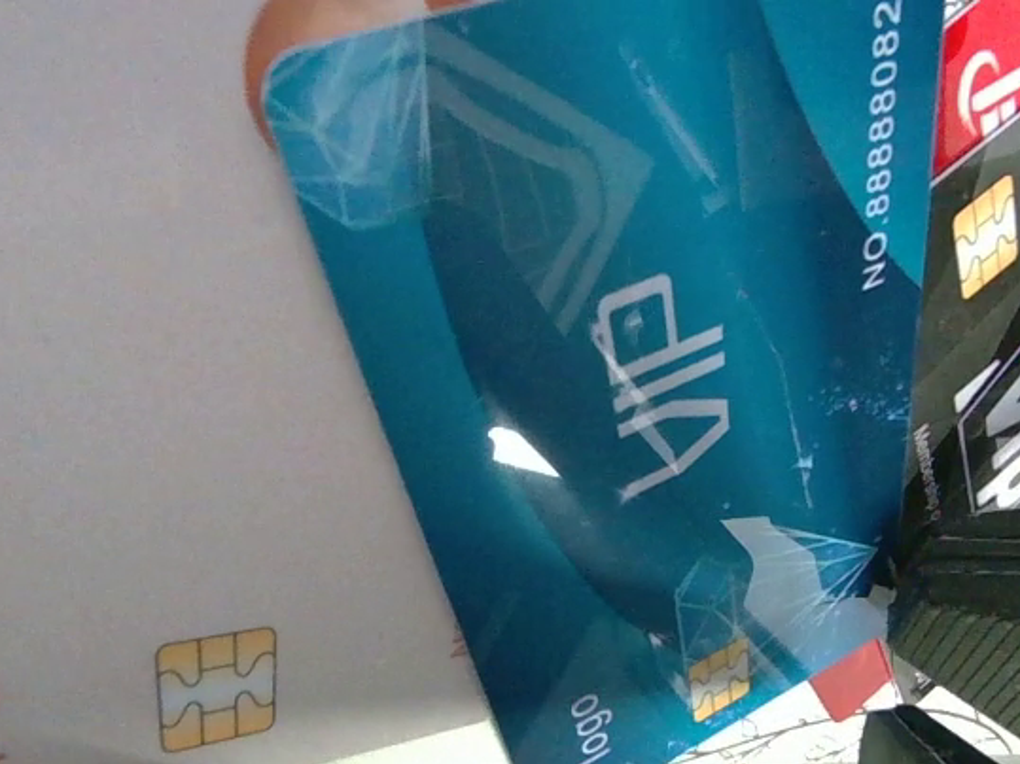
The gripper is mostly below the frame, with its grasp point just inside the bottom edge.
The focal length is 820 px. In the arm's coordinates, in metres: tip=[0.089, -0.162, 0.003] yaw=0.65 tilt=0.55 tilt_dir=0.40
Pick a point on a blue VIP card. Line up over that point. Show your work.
Blue VIP card: at (615, 178)
Going straight down, the gripper lands at: (609, 747)
Offset right in the image ≈ 0.001 m
Offset up in the image ≈ 0.064 m
Image right, in the arm's axes = (cos(yaw), sin(yaw)) = (cos(0.65), sin(0.65)) = (0.796, 0.605)
Image up, in the arm's axes = (-sin(yaw), cos(yaw)) = (-0.605, 0.796)
Move = offset right × image right + offset up × image up = 0.001 × (0.796, 0.605) + 0.064 × (-0.605, 0.796) = (-0.038, 0.052) m
Target = tip + move = (0.089, -0.162) + (-0.038, 0.052) = (0.051, -0.110) m
Distance to move = √((-0.038)² + 0.052²) = 0.064 m
Lined up before moving (within 0.02 m)? 0.064 ≥ 0.02, so no
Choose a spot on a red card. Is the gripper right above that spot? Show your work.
Red card: at (1000, 38)
Going straight down, the gripper lands at: (609, 747)
Offset right in the image ≈ 0.043 m
Offset up in the image ≈ 0.070 m
Image right, in the arm's axes = (cos(yaw), sin(yaw)) = (cos(0.65), sin(0.65)) = (0.796, 0.605)
Image up, in the arm's axes = (-sin(yaw), cos(yaw)) = (-0.605, 0.796)
Move = offset right × image right + offset up × image up = 0.043 × (0.796, 0.605) + 0.070 × (-0.605, 0.796) = (-0.008, 0.082) m
Target = tip + move = (0.089, -0.162) + (-0.008, 0.082) = (0.081, -0.080) m
Distance to move = √((-0.008)² + 0.082²) = 0.082 m
Lined up (within 0.02 m)? 0.082 ≥ 0.02, so no
